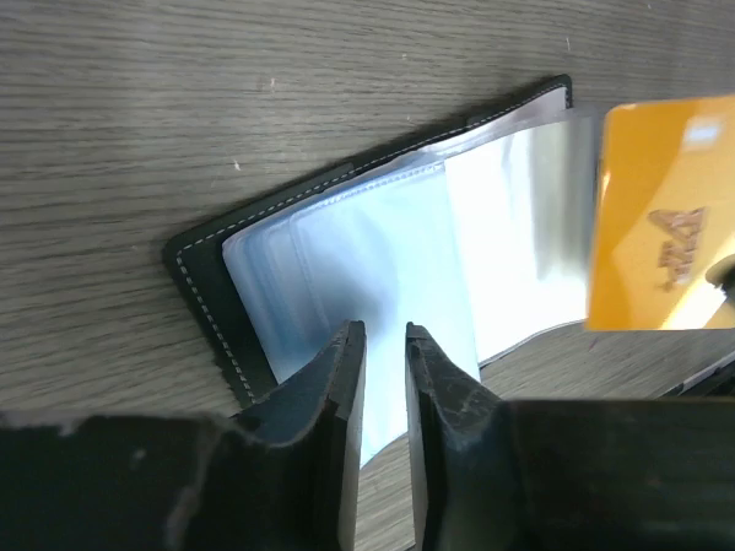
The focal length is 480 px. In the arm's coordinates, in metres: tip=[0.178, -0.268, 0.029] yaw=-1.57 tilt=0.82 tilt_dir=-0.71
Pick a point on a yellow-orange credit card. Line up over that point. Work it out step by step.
Yellow-orange credit card: at (691, 188)
Where the gripper would land: (367, 326)
Error right in the image ≈ 0.081 m
Error up in the image ≈ 0.045 m
Image right, in the arm's axes = (cos(yaw), sin(yaw)) = (cos(-1.57), sin(-1.57)) = (0.001, -1.000)
Image up, in the arm's axes = (-sin(yaw), cos(yaw)) = (1.000, 0.001)
Move = error right × image right + error up × image up = 0.081 × (0.001, -1.000) + 0.045 × (1.000, 0.001) = (0.045, -0.081) m
Target = tip + move = (0.178, -0.268) + (0.045, -0.081) = (0.223, -0.349) m
Length of the move = √(0.045² + (-0.081)²) = 0.093 m
Lined up before the move (within 0.02 m)? 0.093 ≥ 0.02, so no
